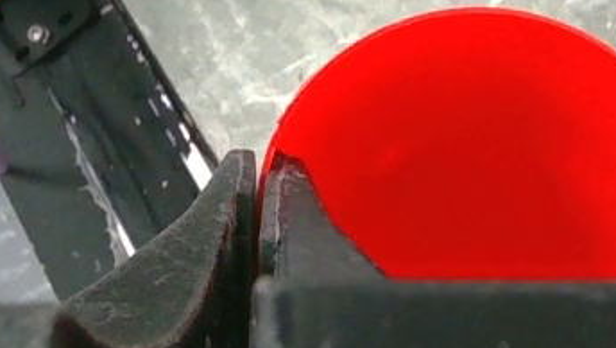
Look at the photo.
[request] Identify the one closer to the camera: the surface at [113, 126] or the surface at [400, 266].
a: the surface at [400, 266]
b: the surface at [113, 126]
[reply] a
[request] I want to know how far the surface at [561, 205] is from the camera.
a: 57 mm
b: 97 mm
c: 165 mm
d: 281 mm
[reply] c
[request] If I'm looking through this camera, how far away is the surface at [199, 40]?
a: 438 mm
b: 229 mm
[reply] a
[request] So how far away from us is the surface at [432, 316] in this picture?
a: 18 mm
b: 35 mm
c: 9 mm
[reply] b
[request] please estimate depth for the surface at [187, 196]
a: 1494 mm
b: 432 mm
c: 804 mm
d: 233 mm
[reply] b
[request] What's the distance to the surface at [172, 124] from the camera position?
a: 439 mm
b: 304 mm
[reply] a
